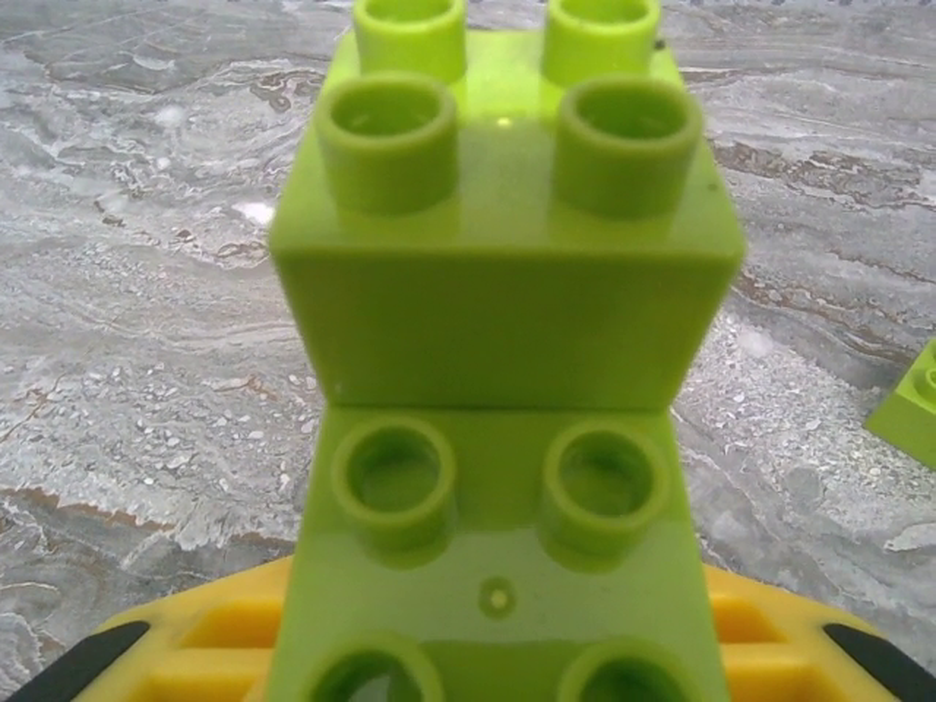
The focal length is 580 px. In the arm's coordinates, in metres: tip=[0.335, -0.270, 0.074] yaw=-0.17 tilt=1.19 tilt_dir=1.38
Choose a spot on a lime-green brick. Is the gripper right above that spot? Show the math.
Lime-green brick: at (508, 256)
Going straight down, the gripper lands at: (483, 567)
Offset right in the image ≈ -0.001 m
Offset up in the image ≈ 0.006 m
Image right, in the arm's axes = (cos(yaw), sin(yaw)) = (cos(-0.17), sin(-0.17)) = (0.986, -0.169)
Image up, in the arm's axes = (-sin(yaw), cos(yaw)) = (0.169, 0.986)
Move = offset right × image right + offset up × image up = -0.001 × (0.986, -0.169) + 0.006 × (0.169, 0.986) = (0.000, 0.006) m
Target = tip + move = (0.335, -0.270) + (0.000, 0.006) = (0.335, -0.264) m
Length of the move = √(0.000² + 0.006²) = 0.006 m
Lined up (within 0.02 m)? 0.006 < 0.02, so yes
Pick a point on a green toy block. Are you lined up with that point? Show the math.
Green toy block: at (492, 556)
Going straight down, the gripper lands at: (483, 567)
Offset right in the image ≈ -0.001 m
Offset up in the image ≈ -0.011 m
Image right, in the arm's axes = (cos(yaw), sin(yaw)) = (cos(-0.17), sin(-0.17)) = (0.986, -0.169)
Image up, in the arm's axes = (-sin(yaw), cos(yaw)) = (0.169, 0.986)
Move = offset right × image right + offset up × image up = -0.001 × (0.986, -0.169) + (-0.011) × (0.169, 0.986) = (-0.003, -0.011) m
Target = tip + move = (0.335, -0.270) + (-0.003, -0.011) = (0.332, -0.281) m
Length of the move = √((-0.003)² + (-0.011)²) = 0.011 m
Lined up (within 0.02 m)? 0.011 < 0.02, so yes
